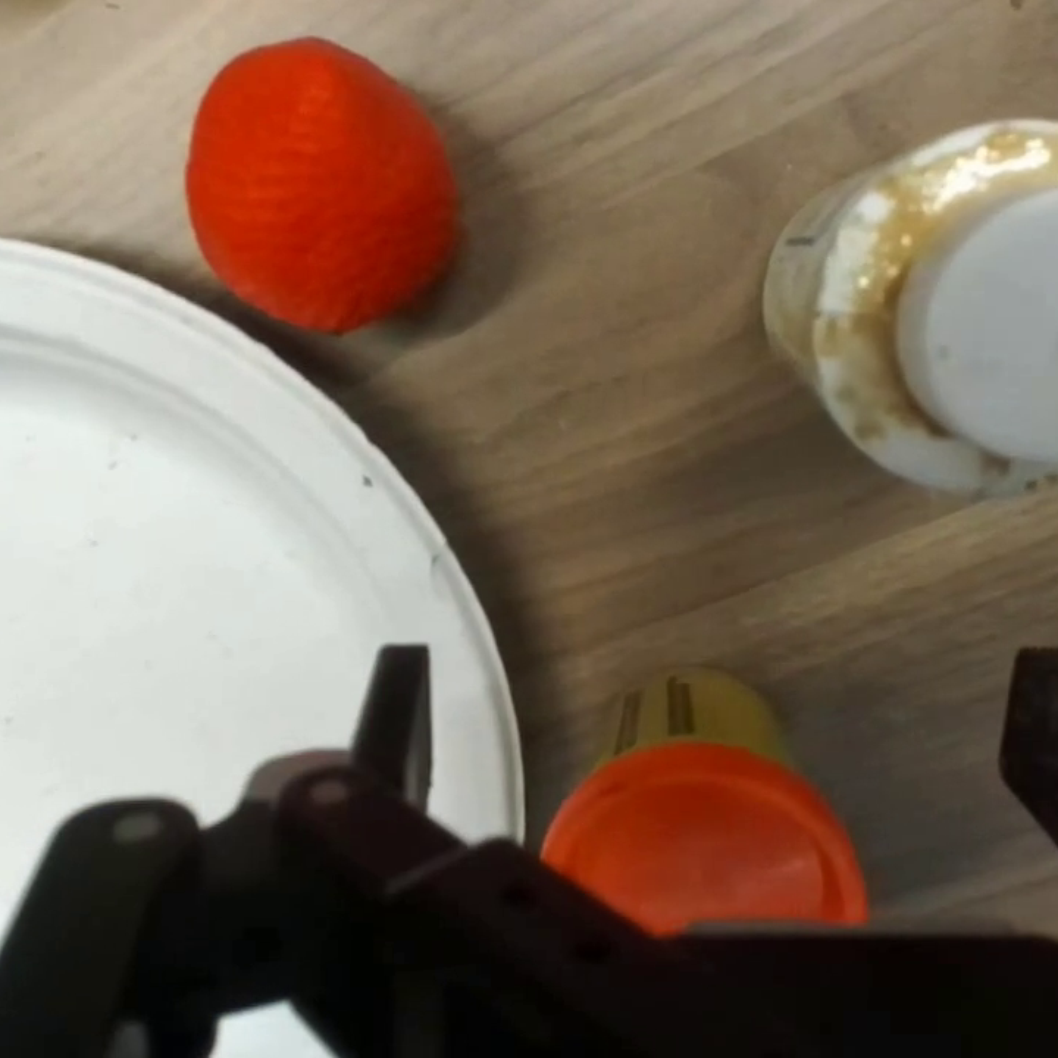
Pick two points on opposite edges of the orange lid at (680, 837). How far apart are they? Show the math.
Actual span ≈ 4.5 cm
Opposite edges: (545, 845), (842, 828)
Span in pixels = √((842 - 545)² + (845 - 828)²) = 297 px
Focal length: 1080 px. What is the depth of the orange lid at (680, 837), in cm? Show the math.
Distance from the camera = focal length · actual span / span in pixels = 1080 · 4.5 / 297 = 16.4 cm
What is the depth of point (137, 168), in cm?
20.5
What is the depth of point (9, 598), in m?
0.231
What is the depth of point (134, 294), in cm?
18.9
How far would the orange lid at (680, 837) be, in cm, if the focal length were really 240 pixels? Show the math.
Distance from the camera = focal length · actual span / span in pixels = 240 · 4.5 / 297 = 3.6 cm
